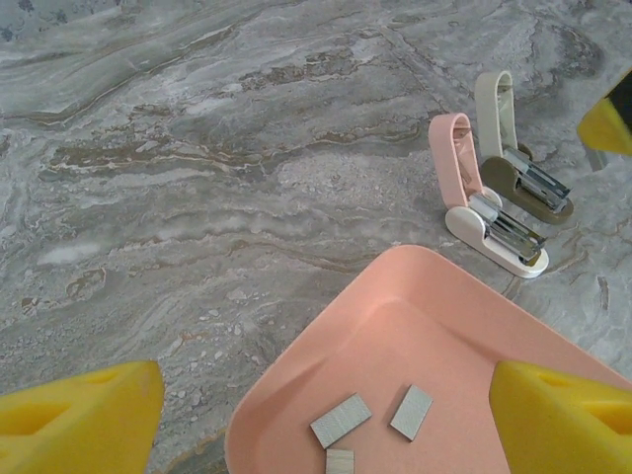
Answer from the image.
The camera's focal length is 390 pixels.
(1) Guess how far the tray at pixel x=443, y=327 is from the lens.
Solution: Looking through the camera, the tray at pixel x=443, y=327 is about 21.2 centimetres away.
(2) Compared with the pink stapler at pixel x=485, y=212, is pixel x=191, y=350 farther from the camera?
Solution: no
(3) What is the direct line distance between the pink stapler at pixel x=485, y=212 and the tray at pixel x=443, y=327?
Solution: distance from the pink stapler at pixel x=485, y=212 to the tray at pixel x=443, y=327 is roughly 7.8 centimetres
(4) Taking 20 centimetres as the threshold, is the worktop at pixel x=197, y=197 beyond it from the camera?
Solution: yes
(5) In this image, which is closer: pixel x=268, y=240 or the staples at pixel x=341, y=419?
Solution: Of pixel x=268, y=240 and the staples at pixel x=341, y=419, nearest the camera position is the staples at pixel x=341, y=419.
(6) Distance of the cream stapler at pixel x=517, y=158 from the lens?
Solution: From the lens, the cream stapler at pixel x=517, y=158 is about 26.7 centimetres away.
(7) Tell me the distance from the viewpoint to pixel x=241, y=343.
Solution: In camera coordinates, pixel x=241, y=343 has a depth of 20.3 centimetres.
